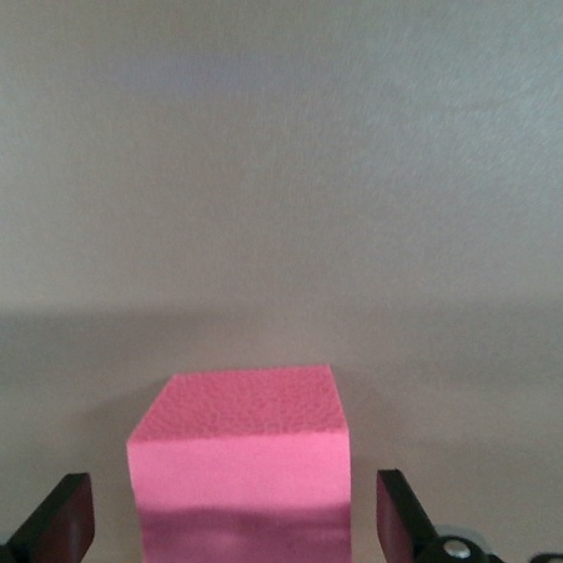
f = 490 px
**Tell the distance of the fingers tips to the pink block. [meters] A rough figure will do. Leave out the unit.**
0.04

